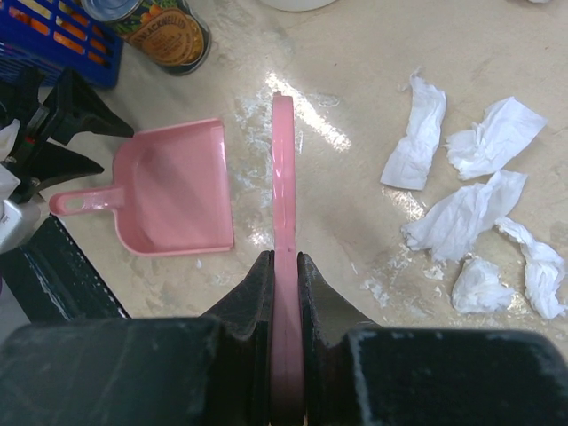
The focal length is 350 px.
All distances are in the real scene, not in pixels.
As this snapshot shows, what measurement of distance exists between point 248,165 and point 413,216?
6.88 inches

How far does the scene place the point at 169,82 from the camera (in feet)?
1.343

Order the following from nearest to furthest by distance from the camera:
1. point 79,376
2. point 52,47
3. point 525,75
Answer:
point 79,376 < point 525,75 < point 52,47

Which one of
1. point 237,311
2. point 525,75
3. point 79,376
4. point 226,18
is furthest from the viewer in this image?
point 226,18

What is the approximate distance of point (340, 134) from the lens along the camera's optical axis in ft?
1.142

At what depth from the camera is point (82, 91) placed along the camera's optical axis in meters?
0.310

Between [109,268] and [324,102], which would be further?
[109,268]

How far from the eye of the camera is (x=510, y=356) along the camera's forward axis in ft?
0.106

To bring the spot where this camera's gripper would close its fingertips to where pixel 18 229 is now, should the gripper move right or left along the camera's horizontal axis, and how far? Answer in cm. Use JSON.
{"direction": "left", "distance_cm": 16.9}

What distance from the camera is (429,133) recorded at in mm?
307

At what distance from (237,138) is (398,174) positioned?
17.4cm

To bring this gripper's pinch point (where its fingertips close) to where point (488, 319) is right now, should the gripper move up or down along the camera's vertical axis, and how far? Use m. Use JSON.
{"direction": "down", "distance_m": 0.070}

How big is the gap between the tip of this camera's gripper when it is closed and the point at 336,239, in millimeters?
198

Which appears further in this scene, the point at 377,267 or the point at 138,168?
the point at 138,168

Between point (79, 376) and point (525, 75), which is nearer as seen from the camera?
point (79, 376)

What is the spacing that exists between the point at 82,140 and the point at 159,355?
493 millimetres

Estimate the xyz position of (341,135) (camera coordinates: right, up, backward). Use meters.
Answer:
(0.050, 0.083, -0.348)

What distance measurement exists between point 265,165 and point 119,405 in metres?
0.346

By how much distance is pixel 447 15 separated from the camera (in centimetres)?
32.6

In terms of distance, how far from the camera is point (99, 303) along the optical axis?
0.412 meters

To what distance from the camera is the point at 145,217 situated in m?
0.406

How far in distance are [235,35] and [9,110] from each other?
23.8 cm

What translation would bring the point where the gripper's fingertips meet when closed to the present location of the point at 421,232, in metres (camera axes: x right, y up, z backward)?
(0.116, 0.005, -0.157)

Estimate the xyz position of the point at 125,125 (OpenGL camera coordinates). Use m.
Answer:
(-0.164, 0.092, -0.343)

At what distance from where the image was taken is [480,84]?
1.031ft

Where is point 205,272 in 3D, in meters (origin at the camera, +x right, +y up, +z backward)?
(-0.093, -0.058, -0.380)

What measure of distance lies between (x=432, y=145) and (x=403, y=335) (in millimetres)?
302
